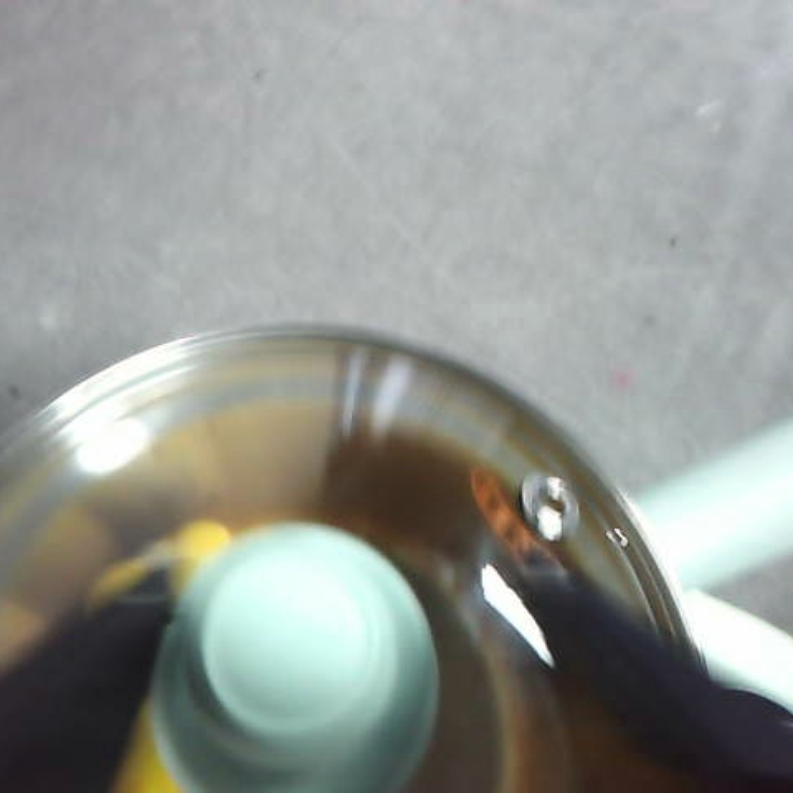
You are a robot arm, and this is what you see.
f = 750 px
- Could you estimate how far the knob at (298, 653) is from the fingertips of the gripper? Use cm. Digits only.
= 2.0
